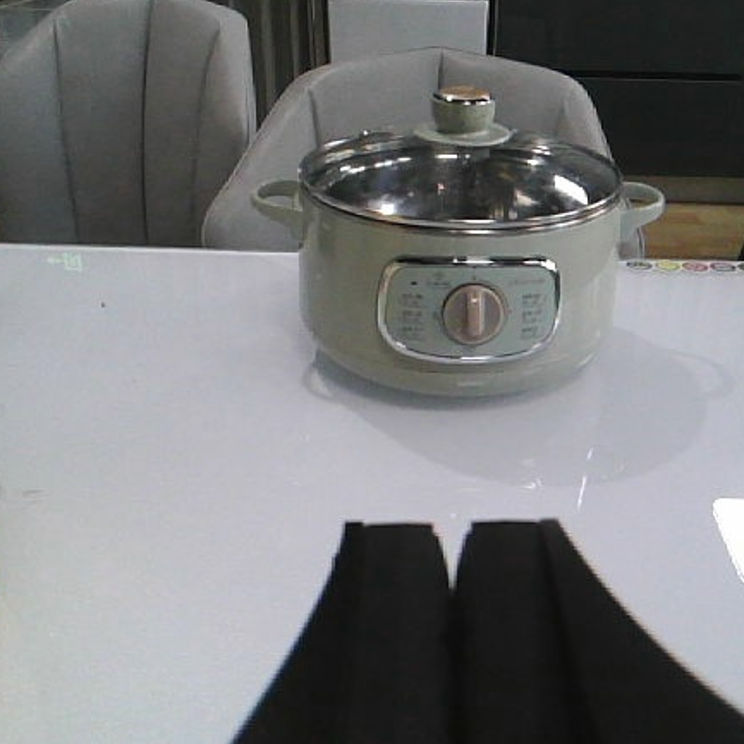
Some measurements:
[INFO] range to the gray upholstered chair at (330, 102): 95.0 centimetres
